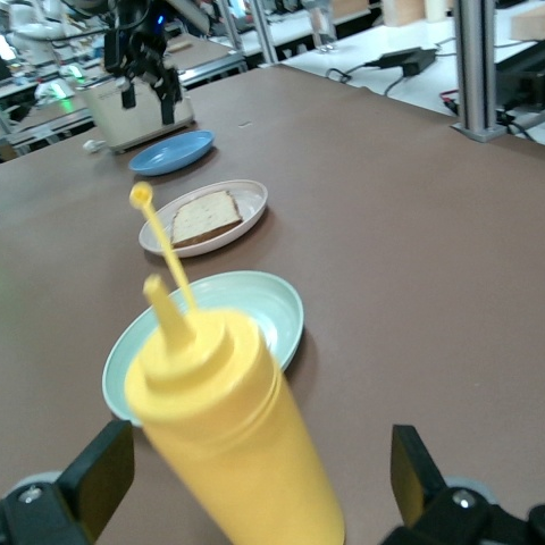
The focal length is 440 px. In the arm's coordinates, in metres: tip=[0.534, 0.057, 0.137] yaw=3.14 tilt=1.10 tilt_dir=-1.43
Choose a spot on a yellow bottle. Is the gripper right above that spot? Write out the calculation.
Yellow bottle: at (231, 444)
Going straight down, the gripper lands at: (266, 434)
Gap right in the picture ≈ -0.012 m
Gap up in the picture ≈ -0.005 m
Picture right, in the arm's axes = (cos(yaw), sin(yaw)) = (cos(3.14), sin(3.14)) = (-1.000, 0.002)
Picture up, in the arm's axes = (-sin(yaw), cos(yaw)) = (-0.002, -1.000)
Move = gap right × picture right + gap up × picture up = -0.012 × (-1.000, 0.002) + (-0.005) × (-0.002, -1.000) = (0.012, 0.005) m
Goal = tip + move = (0.534, 0.057) + (0.012, 0.005) = (0.546, 0.062) m
Length of the move = √(0.012² + 0.005²) = 0.013 m
Lined up (within 0.02 m)? 0.013 < 0.02, so yes
